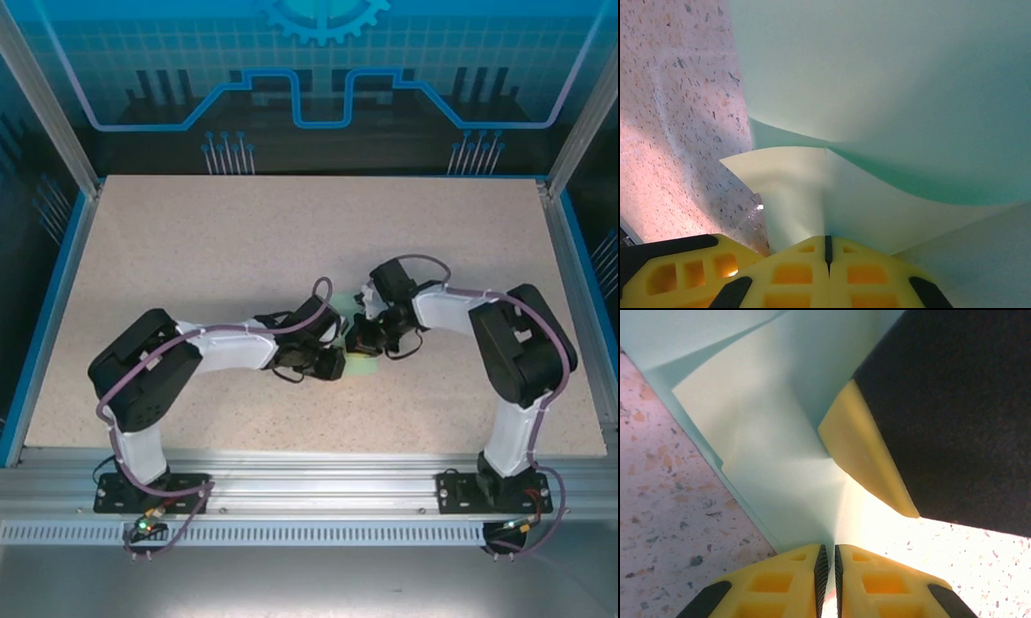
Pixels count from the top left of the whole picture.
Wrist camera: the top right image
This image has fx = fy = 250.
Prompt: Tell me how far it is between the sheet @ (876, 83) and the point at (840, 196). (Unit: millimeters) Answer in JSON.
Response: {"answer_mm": 39}

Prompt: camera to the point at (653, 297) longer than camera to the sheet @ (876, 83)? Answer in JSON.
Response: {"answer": true}

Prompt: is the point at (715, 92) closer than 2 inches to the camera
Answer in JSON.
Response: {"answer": false}

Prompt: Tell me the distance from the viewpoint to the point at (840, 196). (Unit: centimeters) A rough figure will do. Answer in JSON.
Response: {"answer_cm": 8}

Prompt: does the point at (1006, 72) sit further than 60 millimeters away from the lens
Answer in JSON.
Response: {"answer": false}

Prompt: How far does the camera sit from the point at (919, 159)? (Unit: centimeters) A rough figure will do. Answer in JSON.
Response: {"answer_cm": 6}

